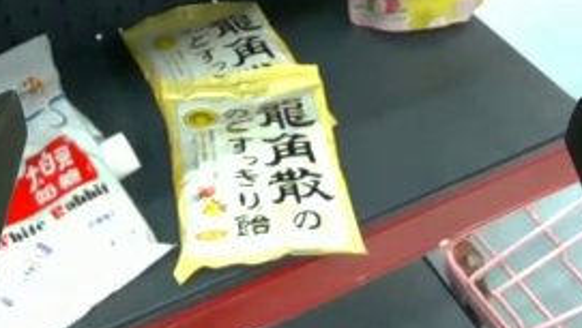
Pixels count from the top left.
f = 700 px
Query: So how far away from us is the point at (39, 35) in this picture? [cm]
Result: Approx. 61.9 centimeters.
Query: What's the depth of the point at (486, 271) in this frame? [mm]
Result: Approx. 992 millimeters.
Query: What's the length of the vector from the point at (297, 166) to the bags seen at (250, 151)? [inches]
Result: Approx. 1.5 inches.
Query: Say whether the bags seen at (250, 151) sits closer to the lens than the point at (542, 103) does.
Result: Yes.
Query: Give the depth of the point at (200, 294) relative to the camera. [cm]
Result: Approx. 48.2 centimeters.
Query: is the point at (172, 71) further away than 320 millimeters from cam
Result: Yes.
